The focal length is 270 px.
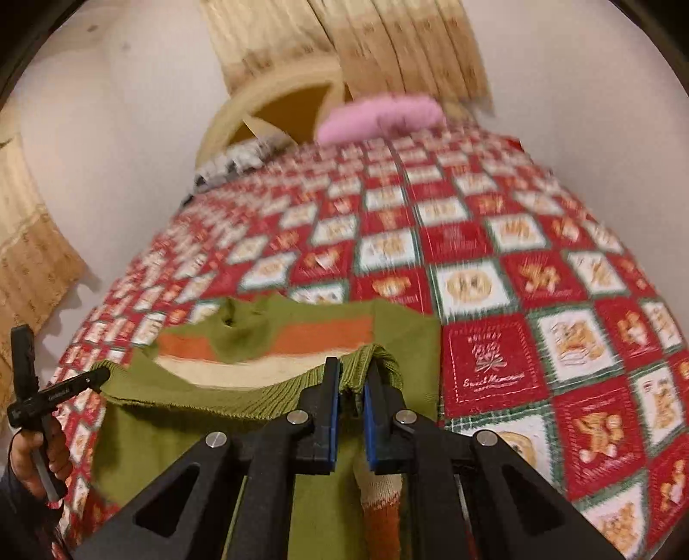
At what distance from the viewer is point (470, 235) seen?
1.091 feet

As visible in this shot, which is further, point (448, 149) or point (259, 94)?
point (259, 94)

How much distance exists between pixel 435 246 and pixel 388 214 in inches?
5.43

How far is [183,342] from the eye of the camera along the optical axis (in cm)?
32.9

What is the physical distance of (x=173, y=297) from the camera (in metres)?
0.463

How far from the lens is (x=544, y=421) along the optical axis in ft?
0.480

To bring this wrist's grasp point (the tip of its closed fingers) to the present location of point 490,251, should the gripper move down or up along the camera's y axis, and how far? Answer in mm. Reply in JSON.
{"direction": "up", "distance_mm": 95}

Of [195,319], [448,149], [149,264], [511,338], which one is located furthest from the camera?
[149,264]

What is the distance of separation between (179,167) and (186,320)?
1883mm

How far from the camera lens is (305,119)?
50.79 inches

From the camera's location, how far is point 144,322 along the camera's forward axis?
17.09 inches

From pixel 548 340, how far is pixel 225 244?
623 mm

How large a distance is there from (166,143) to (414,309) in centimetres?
221.0

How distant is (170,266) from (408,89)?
4.596 ft

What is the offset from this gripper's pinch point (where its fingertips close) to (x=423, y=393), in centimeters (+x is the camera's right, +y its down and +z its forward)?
(5.8, 3.8, 6.0)

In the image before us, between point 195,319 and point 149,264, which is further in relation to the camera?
point 149,264

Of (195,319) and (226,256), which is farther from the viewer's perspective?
(226,256)

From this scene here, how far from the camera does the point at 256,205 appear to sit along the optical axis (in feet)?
2.299

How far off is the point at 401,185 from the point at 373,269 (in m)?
0.287

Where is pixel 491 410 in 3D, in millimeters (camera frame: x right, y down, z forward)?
(115, 90, 173)

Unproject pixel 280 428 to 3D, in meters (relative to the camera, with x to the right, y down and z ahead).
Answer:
(-0.020, 0.039, 0.070)

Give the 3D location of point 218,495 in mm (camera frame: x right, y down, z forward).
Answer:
(-32, 50, 47)

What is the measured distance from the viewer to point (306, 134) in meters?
1.356

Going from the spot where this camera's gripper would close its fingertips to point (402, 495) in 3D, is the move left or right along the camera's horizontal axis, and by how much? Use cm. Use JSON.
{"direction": "right", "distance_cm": 3.6}

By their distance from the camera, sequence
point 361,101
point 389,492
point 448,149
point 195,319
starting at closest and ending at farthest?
point 389,492
point 195,319
point 448,149
point 361,101

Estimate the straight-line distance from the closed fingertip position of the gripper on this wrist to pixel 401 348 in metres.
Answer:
0.105

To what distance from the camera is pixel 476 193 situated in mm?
417
